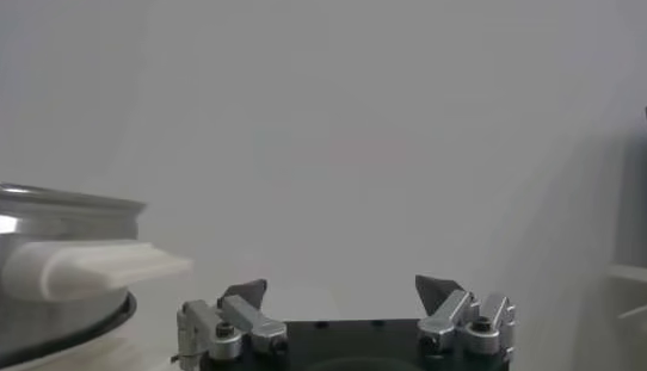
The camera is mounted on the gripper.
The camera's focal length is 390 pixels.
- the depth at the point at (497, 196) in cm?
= 64.3
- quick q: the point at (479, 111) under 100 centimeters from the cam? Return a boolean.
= True
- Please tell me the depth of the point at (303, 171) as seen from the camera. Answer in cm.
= 61.4
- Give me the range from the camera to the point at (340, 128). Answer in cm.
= 62.4
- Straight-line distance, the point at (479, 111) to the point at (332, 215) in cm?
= 29.9
